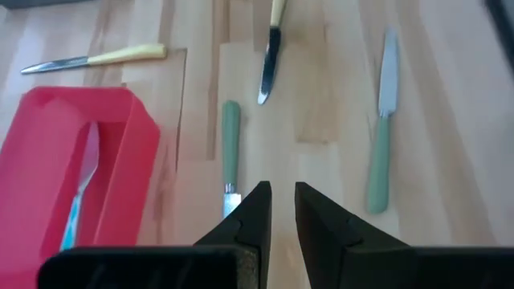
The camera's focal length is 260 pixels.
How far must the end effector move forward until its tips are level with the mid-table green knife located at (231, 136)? 177 millimeters along the approach axis.
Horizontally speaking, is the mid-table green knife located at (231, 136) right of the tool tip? no
